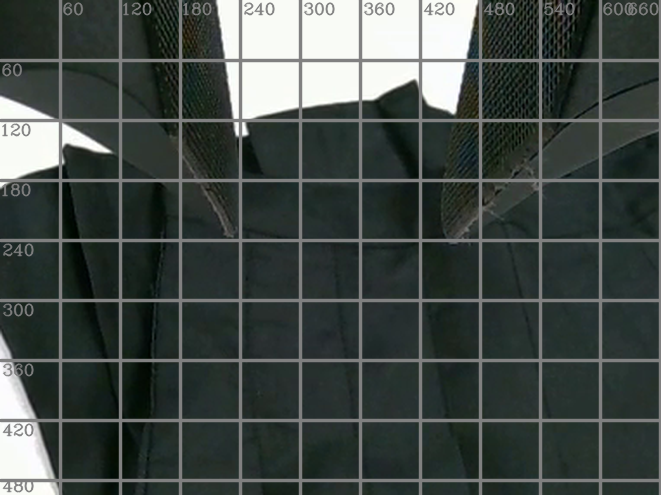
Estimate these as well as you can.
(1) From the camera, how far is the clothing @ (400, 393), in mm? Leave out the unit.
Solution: 288
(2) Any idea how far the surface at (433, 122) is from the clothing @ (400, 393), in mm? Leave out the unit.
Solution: 147
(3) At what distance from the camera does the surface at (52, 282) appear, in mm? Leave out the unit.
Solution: 268
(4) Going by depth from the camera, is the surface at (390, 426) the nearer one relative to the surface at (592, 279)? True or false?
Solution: True.
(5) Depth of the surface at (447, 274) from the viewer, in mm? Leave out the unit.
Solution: 319
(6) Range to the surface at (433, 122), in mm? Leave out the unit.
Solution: 359
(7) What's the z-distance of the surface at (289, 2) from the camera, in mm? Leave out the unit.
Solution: 389
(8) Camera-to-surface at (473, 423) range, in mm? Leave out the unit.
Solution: 290
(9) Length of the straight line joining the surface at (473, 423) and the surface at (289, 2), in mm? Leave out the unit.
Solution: 247
